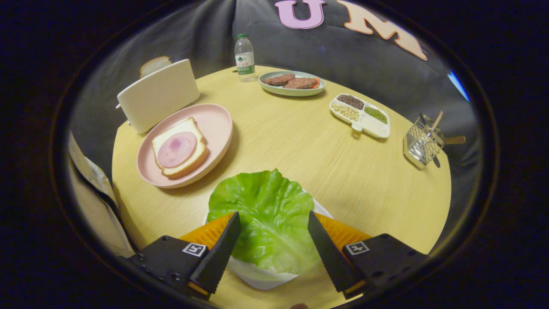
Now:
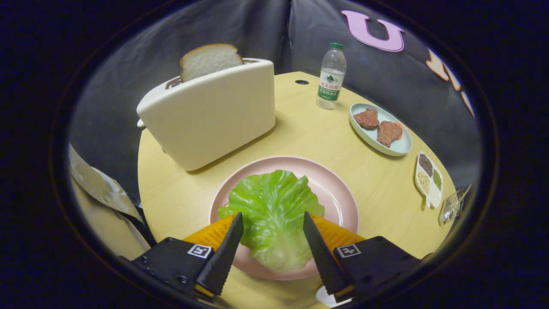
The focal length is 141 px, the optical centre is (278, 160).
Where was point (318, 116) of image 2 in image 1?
[236, 88]
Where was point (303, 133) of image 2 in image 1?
[221, 98]
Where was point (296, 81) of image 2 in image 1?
[233, 71]
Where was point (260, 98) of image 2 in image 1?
[184, 81]
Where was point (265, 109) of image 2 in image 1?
[189, 87]
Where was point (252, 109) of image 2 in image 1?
[180, 88]
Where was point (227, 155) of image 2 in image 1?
hidden
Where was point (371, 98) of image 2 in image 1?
[303, 70]
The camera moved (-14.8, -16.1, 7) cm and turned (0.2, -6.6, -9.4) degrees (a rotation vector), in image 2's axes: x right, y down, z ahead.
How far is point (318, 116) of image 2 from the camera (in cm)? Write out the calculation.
Same point in image 1: (236, 88)
Lens distortion: too large to triangulate
Depth by eye ≈ 33.8 cm
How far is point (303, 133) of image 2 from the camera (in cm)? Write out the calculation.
Same point in image 1: (221, 98)
Lens distortion: too large to triangulate
Depth by eye ≈ 30.1 cm
